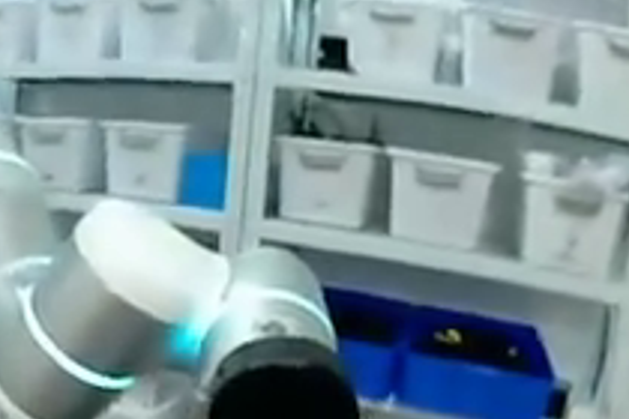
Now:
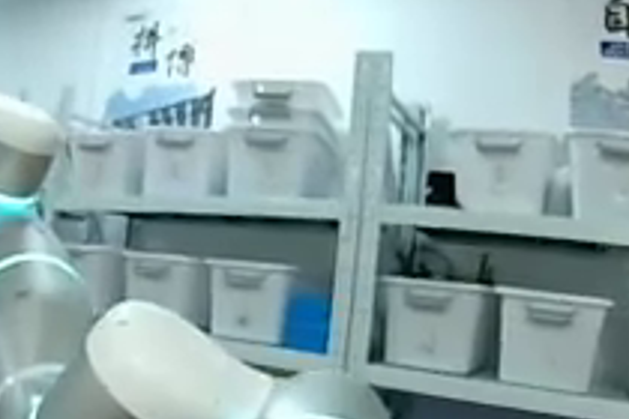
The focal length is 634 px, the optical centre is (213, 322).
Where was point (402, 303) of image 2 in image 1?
[296, 162]
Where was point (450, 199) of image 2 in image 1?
[343, 63]
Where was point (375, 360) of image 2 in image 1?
[271, 215]
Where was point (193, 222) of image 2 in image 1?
[86, 86]
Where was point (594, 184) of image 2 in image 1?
[485, 56]
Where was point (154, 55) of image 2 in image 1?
out of view
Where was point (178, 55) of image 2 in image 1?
out of view
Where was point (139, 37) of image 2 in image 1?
out of view
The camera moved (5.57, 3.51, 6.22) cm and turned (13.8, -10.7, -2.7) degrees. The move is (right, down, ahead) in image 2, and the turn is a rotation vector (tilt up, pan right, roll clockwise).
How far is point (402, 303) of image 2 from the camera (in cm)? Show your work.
Same point in image 1: (296, 162)
Lens distortion: too large to triangulate
Depth: about 158.0 cm
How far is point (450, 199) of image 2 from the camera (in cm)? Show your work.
Same point in image 1: (343, 63)
Lens distortion: too large to triangulate
Depth: about 172.7 cm
